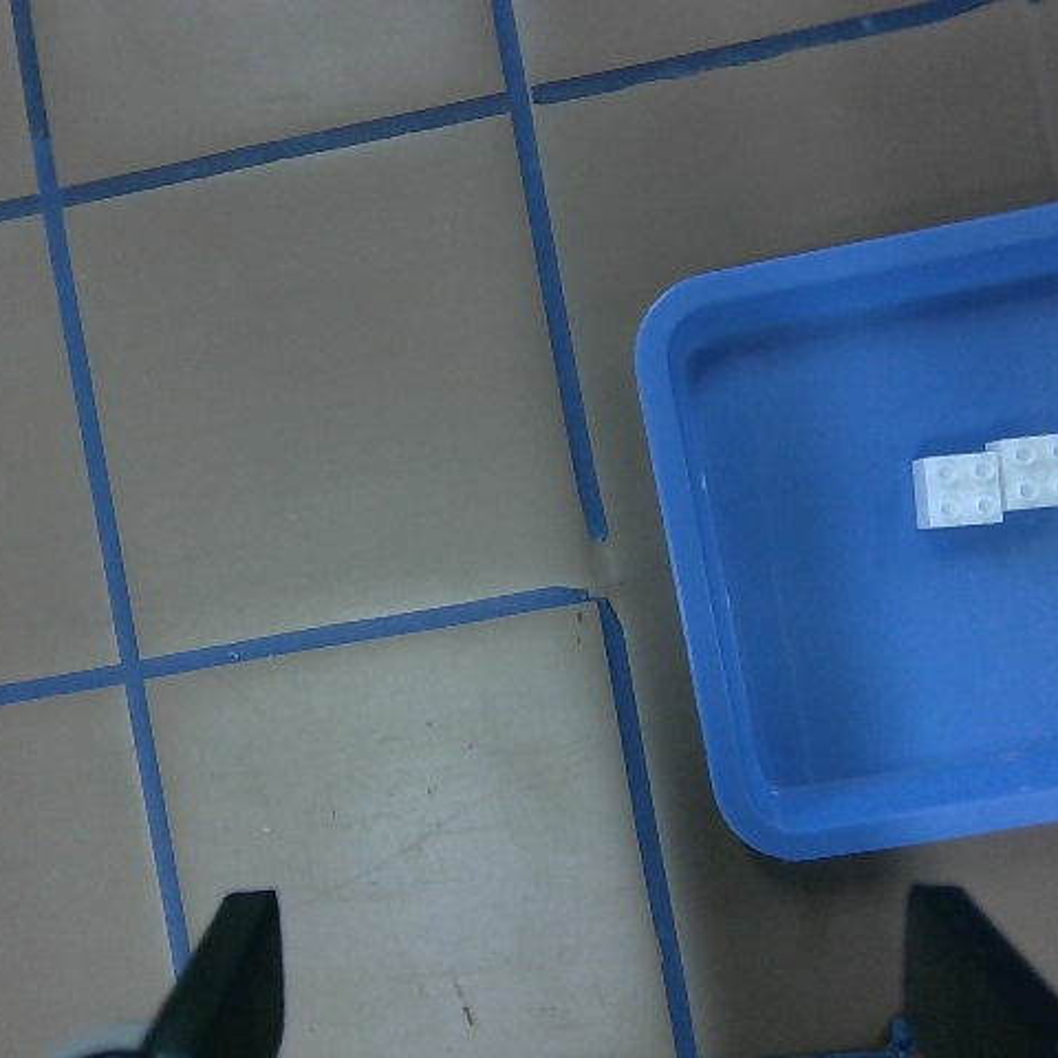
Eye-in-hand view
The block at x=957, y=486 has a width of 3.7 cm.
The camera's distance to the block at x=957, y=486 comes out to 46.1 cm.
